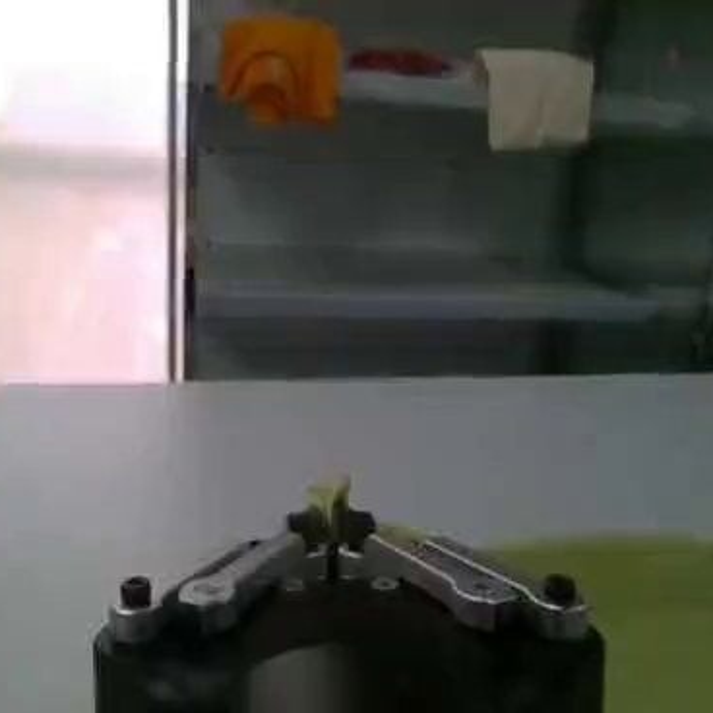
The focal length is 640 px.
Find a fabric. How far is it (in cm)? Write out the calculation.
Pixel: (279, 51)
Opposite edges: (219, 70), (338, 70)
Span in pixels = 338 - 219 = 119 px
Physical span ≈ 18.3 cm
Depth = focal length * physical span / span in pixels = 640 * 18.3 / 119 = 98.4 cm
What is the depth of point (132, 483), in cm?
38.6
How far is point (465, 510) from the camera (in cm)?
38.1
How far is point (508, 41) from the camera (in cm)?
142.0
